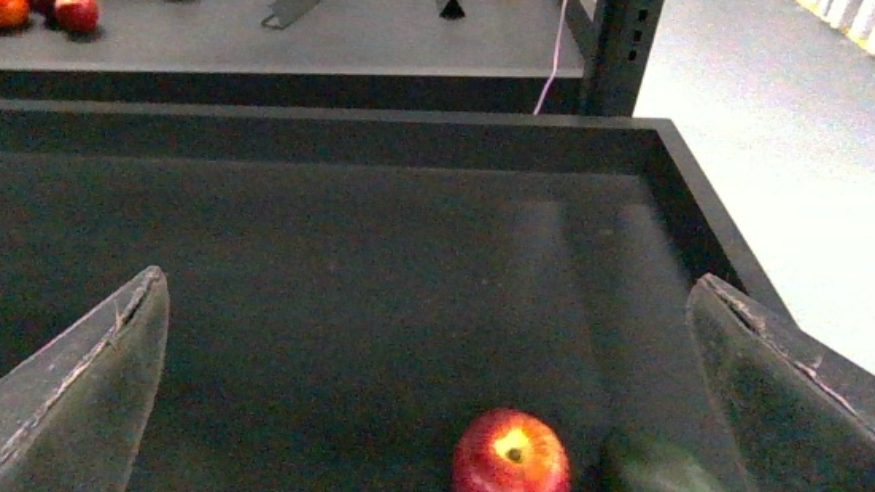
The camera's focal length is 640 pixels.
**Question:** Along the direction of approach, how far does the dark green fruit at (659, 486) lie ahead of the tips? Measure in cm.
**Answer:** Approximately 17.2 cm.

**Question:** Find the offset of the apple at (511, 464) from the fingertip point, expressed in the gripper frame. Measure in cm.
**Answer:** The apple at (511, 464) is 8.3 cm right, 32.7 cm down and 18.8 cm forward.

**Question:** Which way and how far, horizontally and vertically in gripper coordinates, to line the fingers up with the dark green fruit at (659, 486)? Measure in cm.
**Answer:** To line the gripper up with the dark green fruit at (659, 486) in its own frame, it should move 17.8 cm right and 32.7 cm down.

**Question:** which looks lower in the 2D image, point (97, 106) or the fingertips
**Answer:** The fingertips are lower in the 2D image.

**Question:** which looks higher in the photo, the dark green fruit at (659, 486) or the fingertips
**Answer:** The fingertips are higher in the photo.

